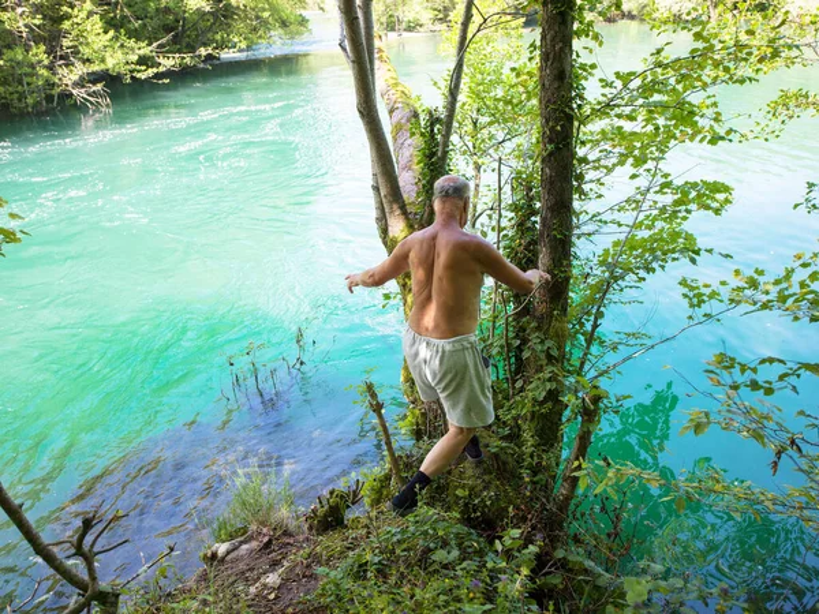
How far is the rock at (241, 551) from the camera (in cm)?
425.4
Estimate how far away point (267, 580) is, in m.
3.520
